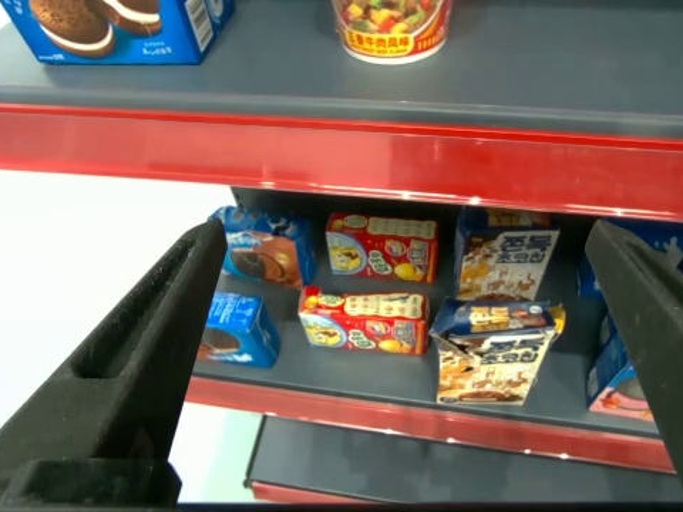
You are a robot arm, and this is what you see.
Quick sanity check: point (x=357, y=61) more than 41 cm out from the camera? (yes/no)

No

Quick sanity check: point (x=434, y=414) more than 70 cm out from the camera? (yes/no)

No

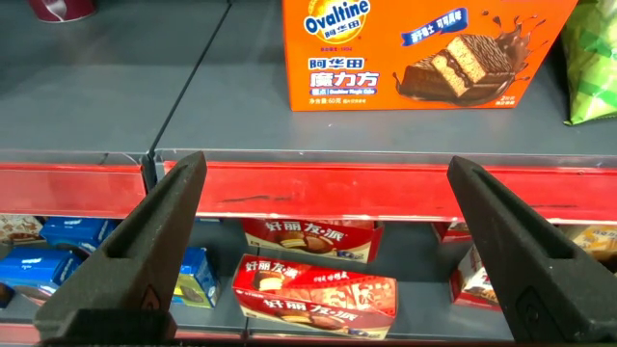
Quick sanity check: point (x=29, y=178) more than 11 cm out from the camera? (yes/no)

Yes

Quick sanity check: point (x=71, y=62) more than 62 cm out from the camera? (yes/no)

No

